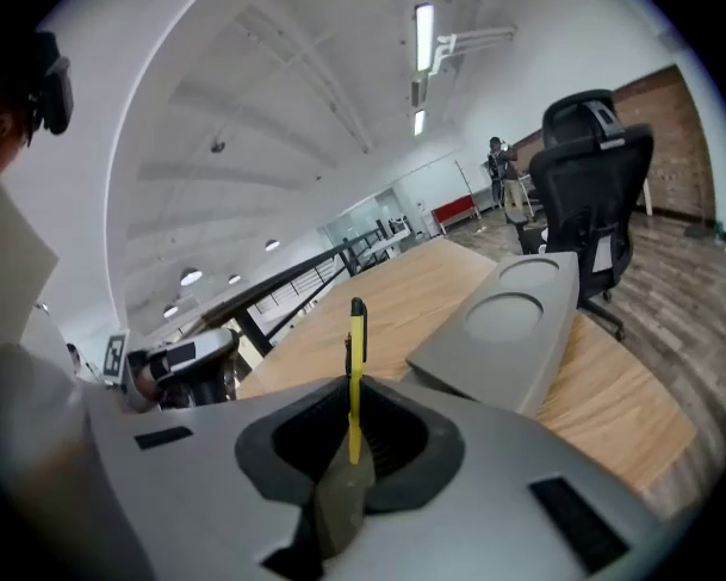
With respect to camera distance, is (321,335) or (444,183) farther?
(444,183)

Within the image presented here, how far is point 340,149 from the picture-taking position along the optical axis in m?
4.200

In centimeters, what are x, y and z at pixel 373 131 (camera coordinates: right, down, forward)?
(31.4, -415.1, 381.1)

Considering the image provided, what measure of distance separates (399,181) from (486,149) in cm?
260.3

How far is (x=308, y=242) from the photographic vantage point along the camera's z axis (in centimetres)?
591.2

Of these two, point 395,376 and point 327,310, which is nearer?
point 395,376

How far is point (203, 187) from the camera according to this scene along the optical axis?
2592 millimetres

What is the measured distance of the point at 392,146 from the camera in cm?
458.2

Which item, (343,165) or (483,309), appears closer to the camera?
(483,309)

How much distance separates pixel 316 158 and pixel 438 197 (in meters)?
3.600

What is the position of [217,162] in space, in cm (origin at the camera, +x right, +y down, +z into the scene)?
(-264.0, -234.6, 230.4)

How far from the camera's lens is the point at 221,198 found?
3.310 metres

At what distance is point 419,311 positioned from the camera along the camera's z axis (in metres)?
0.398

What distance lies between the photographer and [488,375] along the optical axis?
117mm

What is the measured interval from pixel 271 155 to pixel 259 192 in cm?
138.8

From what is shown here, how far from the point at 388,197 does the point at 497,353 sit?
6202 millimetres

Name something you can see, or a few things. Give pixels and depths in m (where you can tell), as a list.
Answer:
- lid [514, 327]: 0.140 m
- knife [353, 381]
- chair [590, 159]

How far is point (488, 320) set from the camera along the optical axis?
17.0cm
